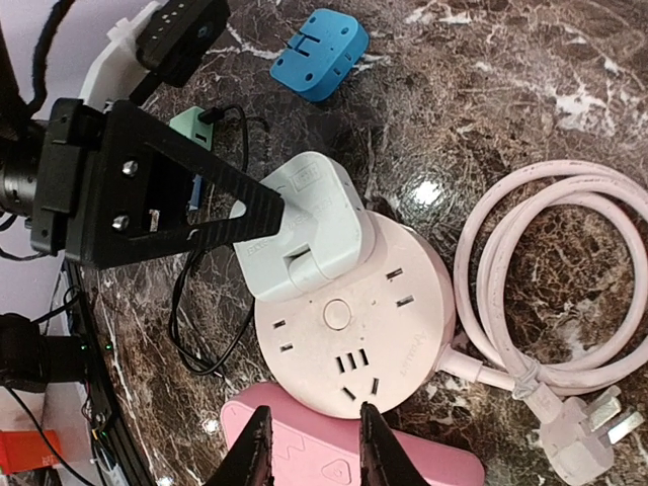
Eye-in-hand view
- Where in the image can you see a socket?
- <354, 324>
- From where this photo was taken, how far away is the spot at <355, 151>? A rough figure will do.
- Approximately 20cm
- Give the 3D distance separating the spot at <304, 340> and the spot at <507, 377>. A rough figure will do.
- Approximately 10cm
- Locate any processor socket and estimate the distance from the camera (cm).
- Not in frame
